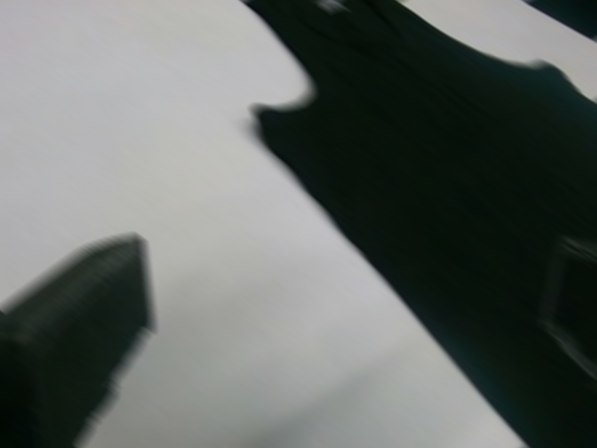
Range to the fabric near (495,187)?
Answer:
261mm
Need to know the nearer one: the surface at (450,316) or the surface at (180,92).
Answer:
The surface at (450,316)
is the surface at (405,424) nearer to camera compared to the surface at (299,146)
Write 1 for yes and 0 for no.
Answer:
1
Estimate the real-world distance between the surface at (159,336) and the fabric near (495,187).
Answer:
221mm
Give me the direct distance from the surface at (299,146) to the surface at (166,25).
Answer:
169mm
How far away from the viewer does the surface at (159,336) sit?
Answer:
156mm
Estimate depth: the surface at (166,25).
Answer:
321mm
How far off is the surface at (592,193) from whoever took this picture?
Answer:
284mm
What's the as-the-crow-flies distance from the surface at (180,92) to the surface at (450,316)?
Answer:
211mm
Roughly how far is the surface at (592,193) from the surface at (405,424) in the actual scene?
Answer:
238mm
